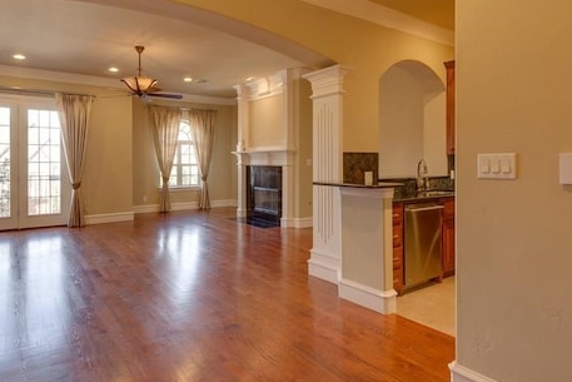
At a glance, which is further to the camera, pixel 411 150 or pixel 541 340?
pixel 411 150

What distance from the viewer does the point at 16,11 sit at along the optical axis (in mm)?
3817

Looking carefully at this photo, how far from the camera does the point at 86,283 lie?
3824mm

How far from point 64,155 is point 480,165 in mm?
7226

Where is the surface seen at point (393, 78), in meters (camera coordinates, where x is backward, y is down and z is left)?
(-5.30, -1.60, -1.50)

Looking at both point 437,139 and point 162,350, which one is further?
point 437,139

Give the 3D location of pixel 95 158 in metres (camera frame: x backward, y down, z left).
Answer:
(-7.30, -0.67, 3.92)

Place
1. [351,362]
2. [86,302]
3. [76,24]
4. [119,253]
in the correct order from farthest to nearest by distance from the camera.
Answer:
[119,253] → [76,24] → [86,302] → [351,362]

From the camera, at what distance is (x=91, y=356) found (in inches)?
95.9

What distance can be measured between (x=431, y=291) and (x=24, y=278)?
429 centimetres

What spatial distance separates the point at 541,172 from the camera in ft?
5.95

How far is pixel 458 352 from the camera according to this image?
2.18 m

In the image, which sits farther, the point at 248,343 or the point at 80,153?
the point at 80,153

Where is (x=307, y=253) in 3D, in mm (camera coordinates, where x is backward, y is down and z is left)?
(-5331, 857, -275)

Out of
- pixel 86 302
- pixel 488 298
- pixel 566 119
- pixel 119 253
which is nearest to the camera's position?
pixel 566 119

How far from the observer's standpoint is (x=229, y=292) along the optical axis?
3.71 metres

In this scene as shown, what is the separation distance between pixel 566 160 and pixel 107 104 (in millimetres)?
7655

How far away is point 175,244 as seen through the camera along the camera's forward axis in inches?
224

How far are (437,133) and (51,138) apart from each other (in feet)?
22.4

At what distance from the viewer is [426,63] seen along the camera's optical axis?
4.84 meters

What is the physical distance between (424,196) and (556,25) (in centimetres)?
244

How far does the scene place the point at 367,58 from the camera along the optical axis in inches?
164

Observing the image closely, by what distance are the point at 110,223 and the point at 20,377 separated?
5.66 metres
